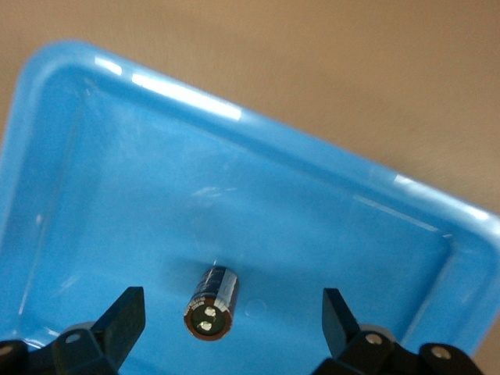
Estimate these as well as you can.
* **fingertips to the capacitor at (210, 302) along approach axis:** 0.020m.
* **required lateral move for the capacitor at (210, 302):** Left.
